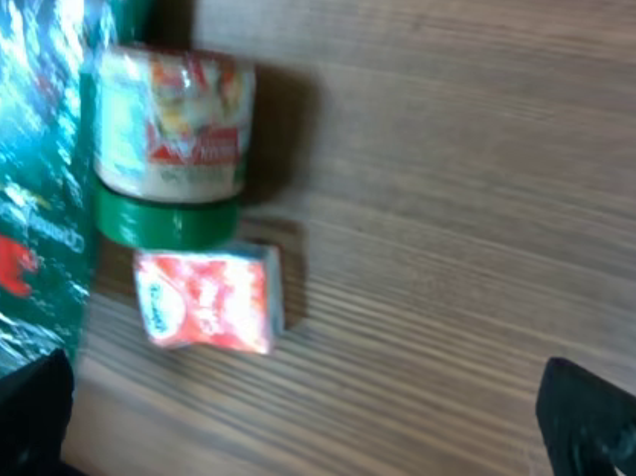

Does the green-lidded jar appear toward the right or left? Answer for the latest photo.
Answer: left
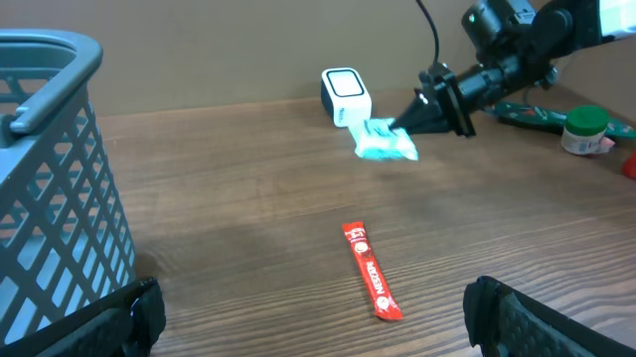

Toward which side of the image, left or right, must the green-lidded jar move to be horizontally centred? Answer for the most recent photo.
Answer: left
